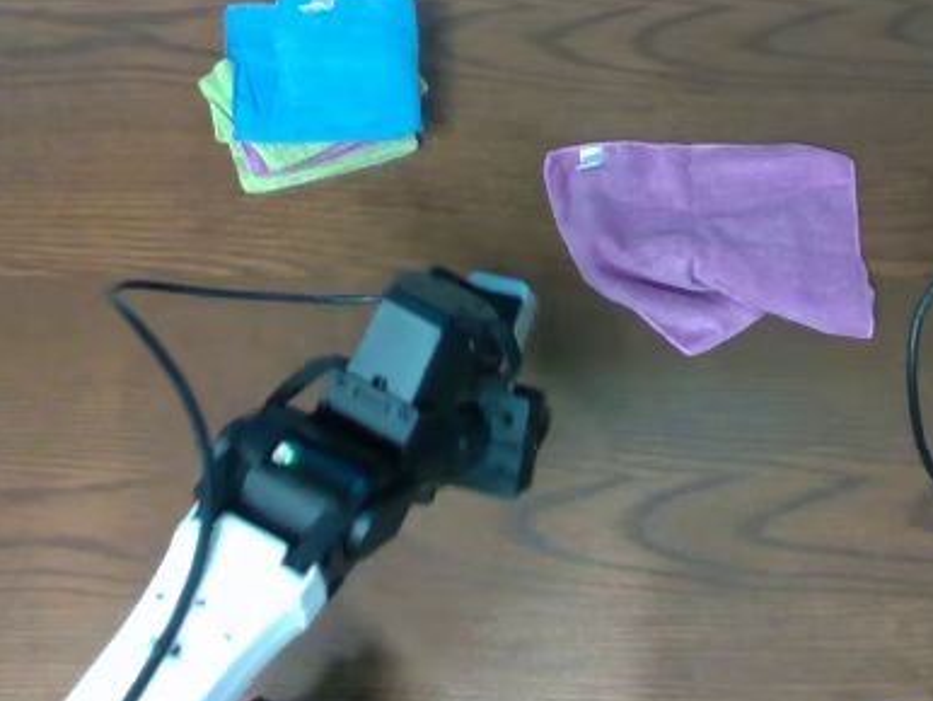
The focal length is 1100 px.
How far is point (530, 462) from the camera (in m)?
0.68
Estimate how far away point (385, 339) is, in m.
0.54
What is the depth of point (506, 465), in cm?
65.6
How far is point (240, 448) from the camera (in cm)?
49.6
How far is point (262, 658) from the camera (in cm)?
48.1
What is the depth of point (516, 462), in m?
0.65
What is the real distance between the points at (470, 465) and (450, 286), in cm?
12.1
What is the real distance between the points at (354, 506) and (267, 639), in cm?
6.6
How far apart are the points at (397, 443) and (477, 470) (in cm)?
12.7
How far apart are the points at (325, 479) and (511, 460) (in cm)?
17.6
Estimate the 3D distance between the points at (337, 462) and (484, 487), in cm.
17.3
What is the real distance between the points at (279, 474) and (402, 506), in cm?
6.4
